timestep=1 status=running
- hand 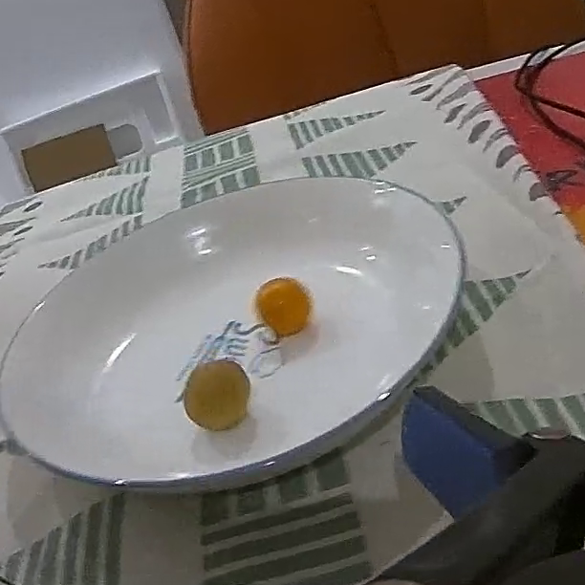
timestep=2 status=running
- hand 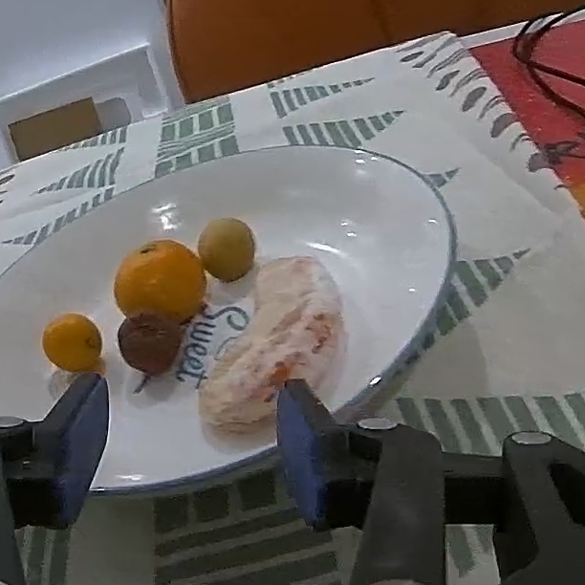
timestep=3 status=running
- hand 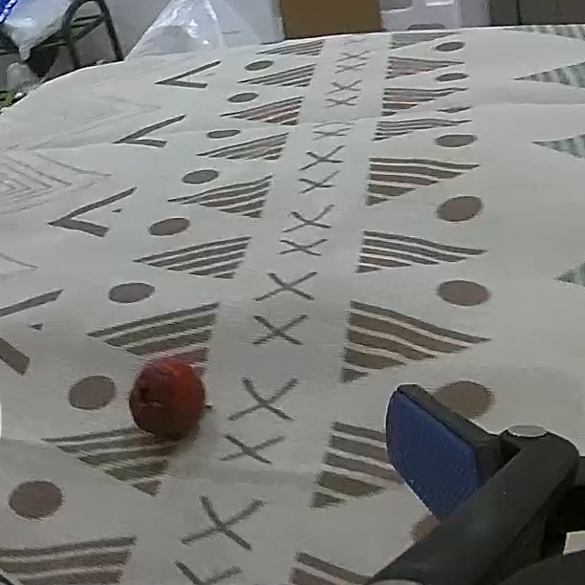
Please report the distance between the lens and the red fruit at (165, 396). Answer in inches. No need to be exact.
Around 8 inches

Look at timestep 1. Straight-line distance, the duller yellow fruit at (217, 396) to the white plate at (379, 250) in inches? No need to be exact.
Around 4 inches

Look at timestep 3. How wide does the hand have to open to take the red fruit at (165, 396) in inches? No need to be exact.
Around 1 inch

